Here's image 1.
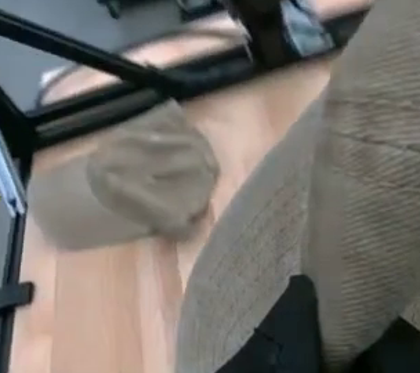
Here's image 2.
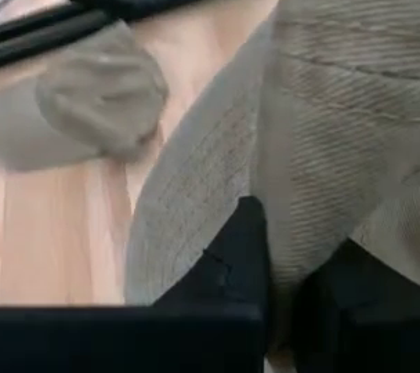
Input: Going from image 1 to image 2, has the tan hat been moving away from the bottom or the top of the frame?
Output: the bottom
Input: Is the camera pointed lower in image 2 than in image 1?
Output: yes
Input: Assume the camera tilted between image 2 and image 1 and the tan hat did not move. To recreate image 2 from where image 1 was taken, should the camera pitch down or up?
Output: down
